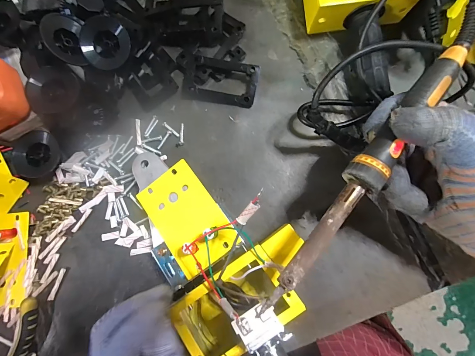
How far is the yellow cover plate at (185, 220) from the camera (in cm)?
23.9
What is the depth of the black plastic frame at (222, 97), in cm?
27.3
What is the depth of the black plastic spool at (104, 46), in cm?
26.1
